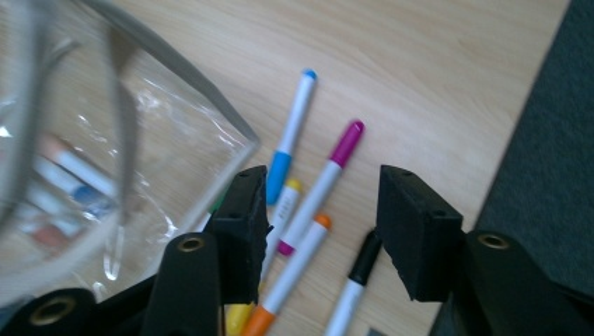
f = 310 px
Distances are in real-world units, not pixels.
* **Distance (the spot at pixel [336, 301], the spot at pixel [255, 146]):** 6.1 in.
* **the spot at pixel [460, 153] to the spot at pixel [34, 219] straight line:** 15.6 in.
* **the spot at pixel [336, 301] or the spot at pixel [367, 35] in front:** The spot at pixel [336, 301].
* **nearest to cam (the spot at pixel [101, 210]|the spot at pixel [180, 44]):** The spot at pixel [101, 210].
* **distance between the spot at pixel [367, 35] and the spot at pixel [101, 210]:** 12.2 in.
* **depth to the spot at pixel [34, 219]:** 11.0 in.
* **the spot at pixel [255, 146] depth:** 11.4 in.
